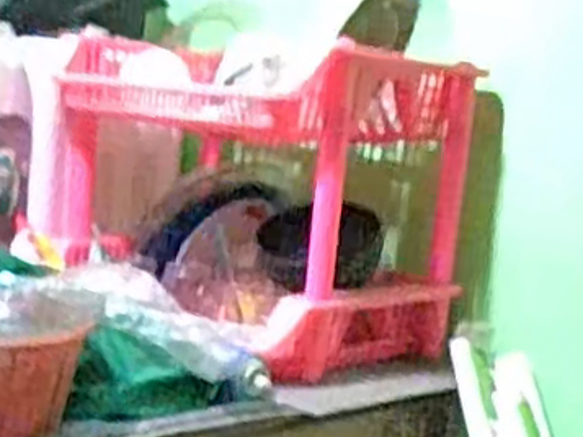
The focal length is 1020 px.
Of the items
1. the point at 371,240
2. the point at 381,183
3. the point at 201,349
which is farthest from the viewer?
the point at 381,183

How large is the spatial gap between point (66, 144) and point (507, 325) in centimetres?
59.4

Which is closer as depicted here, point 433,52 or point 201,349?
point 201,349

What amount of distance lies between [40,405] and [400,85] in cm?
58.9

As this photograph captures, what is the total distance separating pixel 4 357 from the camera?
77.3 centimetres

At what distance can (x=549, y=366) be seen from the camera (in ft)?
3.657

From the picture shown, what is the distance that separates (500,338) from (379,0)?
412 mm

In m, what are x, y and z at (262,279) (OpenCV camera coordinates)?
(-0.033, 0.068, 1.127)

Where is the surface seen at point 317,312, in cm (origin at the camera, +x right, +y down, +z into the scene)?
(2.7, 9.6, 103.6)

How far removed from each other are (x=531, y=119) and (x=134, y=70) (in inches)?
18.20

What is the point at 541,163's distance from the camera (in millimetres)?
1116

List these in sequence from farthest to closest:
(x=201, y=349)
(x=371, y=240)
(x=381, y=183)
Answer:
(x=381, y=183), (x=371, y=240), (x=201, y=349)

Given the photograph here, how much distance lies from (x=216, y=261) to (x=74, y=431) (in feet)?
1.438

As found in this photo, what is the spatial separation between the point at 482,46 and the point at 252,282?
1.238 feet

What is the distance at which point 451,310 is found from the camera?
118.7 centimetres

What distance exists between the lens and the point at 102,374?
2.944 feet

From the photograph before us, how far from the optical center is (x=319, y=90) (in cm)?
103.0

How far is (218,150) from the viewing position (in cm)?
142.7

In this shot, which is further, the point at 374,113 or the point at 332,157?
the point at 374,113

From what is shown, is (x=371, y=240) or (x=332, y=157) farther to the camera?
(x=371, y=240)

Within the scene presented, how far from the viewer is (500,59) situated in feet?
3.811

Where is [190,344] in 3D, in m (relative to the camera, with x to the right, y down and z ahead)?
(-0.094, 0.117, 0.940)

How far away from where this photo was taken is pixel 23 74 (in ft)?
4.227
